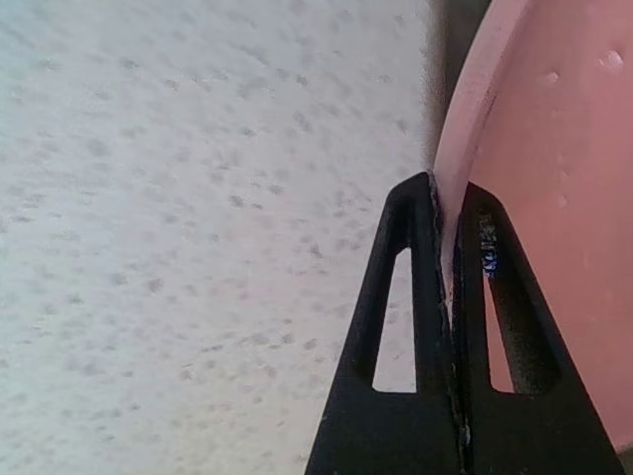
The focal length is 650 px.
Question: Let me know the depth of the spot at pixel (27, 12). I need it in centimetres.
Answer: 19.5

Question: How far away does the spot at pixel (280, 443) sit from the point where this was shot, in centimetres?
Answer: 20.2

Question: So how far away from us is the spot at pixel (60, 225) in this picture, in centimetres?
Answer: 20.9

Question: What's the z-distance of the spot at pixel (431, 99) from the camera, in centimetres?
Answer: 17.0

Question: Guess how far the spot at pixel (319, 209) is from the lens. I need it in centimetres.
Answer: 18.4

